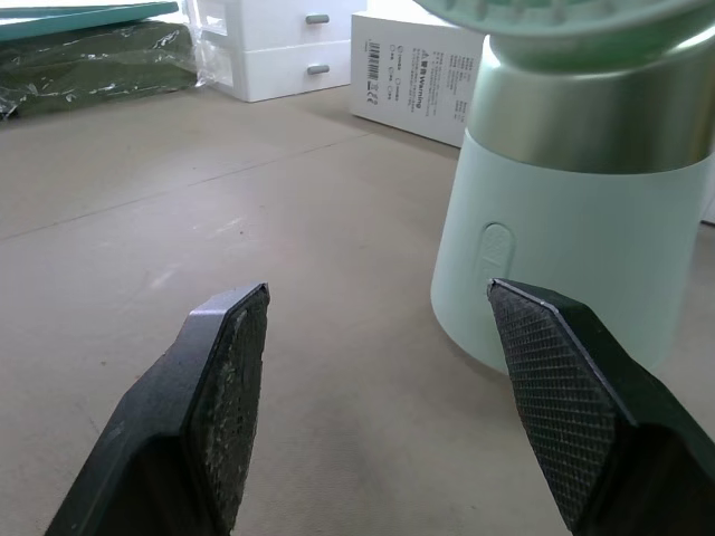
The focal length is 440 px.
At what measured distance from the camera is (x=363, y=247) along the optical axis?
226mm

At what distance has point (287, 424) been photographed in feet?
0.451

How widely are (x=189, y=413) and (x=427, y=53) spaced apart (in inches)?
13.41

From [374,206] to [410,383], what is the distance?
136mm

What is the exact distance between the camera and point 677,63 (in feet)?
0.327

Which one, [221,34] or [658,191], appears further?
[221,34]

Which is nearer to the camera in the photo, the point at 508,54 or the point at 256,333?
the point at 256,333

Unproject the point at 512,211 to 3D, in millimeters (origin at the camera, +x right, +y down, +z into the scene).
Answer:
(45, -16, 130)

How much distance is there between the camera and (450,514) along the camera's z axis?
11.6 cm

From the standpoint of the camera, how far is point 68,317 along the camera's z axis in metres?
0.176

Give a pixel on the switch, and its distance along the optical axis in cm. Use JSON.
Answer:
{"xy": [496, 247], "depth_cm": 13.6}

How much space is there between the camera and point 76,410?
0.140 m

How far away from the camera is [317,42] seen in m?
0.457

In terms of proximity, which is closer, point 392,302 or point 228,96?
point 392,302

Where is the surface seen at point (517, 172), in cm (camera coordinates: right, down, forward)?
(4.5, -2.7, 12.5)

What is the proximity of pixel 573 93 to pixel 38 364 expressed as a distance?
0.192 meters

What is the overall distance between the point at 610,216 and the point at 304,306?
0.117 metres

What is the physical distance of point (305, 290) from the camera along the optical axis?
0.195 meters
